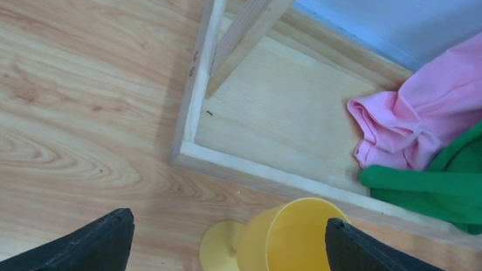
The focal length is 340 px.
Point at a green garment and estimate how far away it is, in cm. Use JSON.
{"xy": [459, 190], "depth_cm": 38.9}
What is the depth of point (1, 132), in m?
0.330
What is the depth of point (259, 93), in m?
0.455
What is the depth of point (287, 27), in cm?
45.8
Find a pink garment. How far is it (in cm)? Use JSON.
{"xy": [407, 124], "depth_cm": 47.8}
